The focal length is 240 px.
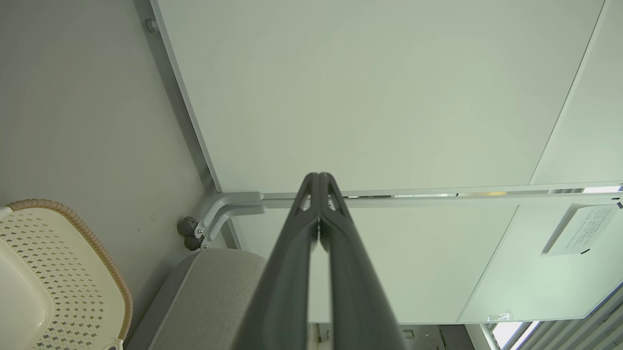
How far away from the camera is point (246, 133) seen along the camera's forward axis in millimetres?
788

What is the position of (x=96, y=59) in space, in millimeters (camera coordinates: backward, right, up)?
(-508, -485, 239)

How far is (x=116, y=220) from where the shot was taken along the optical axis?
55.0cm

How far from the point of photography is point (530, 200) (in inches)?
34.52

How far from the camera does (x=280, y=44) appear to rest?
63.7 centimetres

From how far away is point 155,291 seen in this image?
0.663 m

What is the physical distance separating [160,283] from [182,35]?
2.334 ft

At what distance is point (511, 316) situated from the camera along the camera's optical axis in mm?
1342

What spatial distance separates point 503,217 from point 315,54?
958mm

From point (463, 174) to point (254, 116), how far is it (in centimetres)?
74.5

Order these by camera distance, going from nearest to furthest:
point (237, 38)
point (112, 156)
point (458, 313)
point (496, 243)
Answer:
point (112, 156), point (237, 38), point (496, 243), point (458, 313)

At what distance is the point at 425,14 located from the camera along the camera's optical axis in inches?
22.88

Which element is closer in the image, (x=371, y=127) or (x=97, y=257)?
(x=97, y=257)

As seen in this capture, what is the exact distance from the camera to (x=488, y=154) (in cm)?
78.5

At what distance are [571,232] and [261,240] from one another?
133.6cm

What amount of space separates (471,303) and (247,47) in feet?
5.402

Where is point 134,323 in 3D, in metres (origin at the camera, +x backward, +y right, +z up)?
(-0.578, -0.455, -0.406)

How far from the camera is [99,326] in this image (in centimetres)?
38.7

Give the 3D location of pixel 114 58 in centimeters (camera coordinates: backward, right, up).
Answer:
(-55.5, -48.1, 26.1)

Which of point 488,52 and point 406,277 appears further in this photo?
point 406,277

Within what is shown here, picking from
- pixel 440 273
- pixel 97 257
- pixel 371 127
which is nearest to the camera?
pixel 97 257

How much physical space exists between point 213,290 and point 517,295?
154.4 cm

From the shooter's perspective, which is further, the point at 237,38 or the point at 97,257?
the point at 237,38
